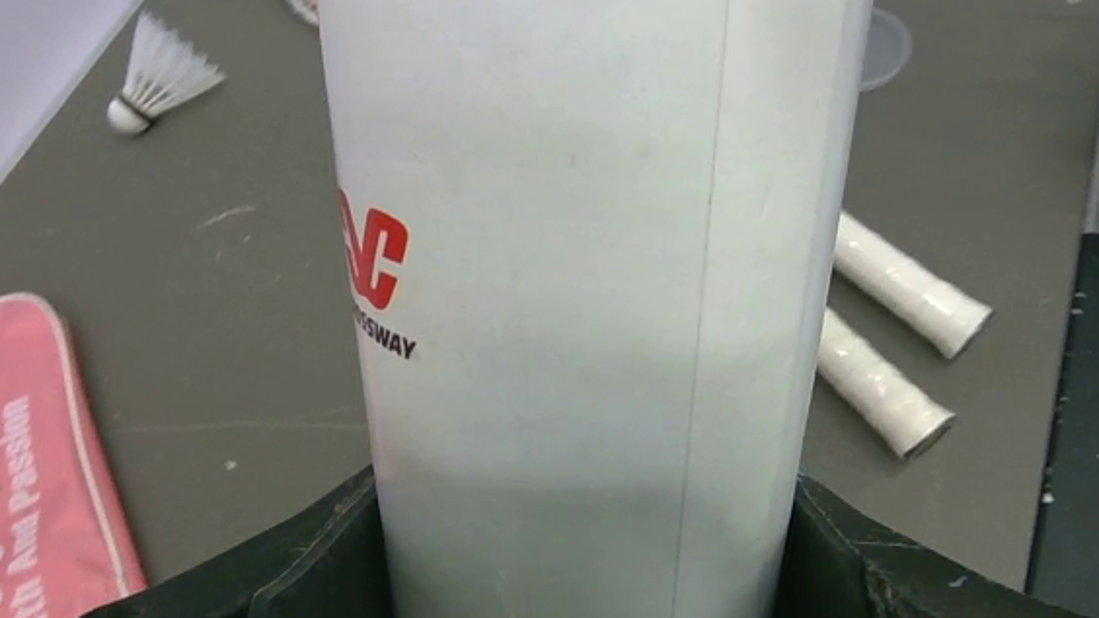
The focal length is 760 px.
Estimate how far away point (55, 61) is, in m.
0.605
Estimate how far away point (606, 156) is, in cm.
6.6
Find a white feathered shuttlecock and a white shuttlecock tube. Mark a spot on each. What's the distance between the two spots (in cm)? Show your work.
White feathered shuttlecock: at (168, 73), depth ≈ 53.9 cm
White shuttlecock tube: at (930, 305), depth ≈ 37.3 cm
Difference across the image ≈ 50.1 cm
Depth difference = 53.9 - 37.3 = 16.6 cm
Distance = √(difference across the image² + depth difference²) = √(50.1² + 16.6²) = 52.8 cm
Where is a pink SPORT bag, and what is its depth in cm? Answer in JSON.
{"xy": [37, 540], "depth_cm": 39.9}
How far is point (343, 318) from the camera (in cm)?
45.6
